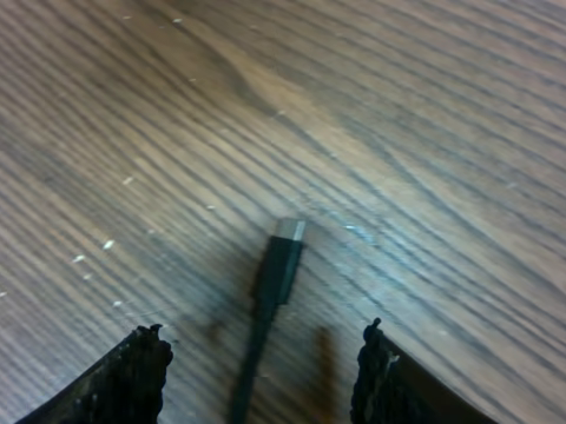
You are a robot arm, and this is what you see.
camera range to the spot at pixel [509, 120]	14 cm.
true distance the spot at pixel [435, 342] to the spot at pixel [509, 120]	8 cm.
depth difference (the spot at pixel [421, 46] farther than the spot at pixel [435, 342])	2 cm.
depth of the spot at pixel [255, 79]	14 cm.
